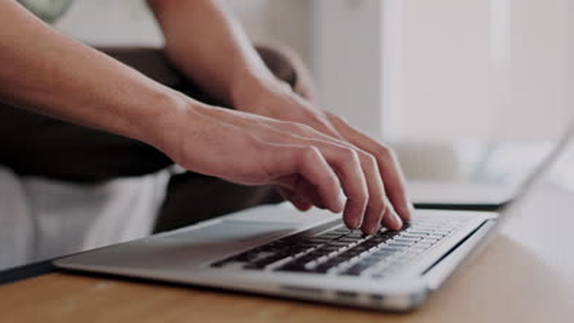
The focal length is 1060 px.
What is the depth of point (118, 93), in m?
0.91
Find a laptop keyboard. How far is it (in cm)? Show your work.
Pixel: (346, 251)
Opposite edges: (211, 266), (465, 219)
Apparent size = sqrt((465 - 211)^2 + (266 - 219)^2) = 258 px
True size ≈ 20.0 cm
Distance = focal length * true size / apparent size = 1060 * 20.0 / 258 = 82.2 cm
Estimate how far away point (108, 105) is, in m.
0.91
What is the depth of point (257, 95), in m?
1.12
